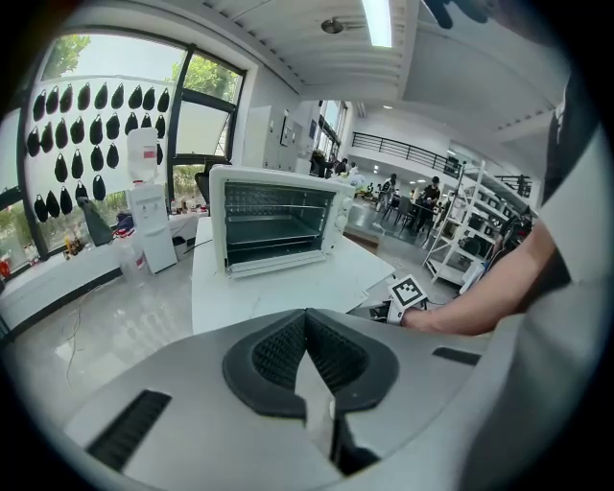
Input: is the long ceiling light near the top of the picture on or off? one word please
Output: on
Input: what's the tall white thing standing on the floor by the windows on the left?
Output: it's a water dispenser with a bottle on top.
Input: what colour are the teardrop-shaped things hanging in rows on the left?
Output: black
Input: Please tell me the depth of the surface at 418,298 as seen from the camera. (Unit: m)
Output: ~0.24 m
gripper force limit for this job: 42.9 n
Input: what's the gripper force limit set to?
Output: the gripper force limit is 42.9 n.
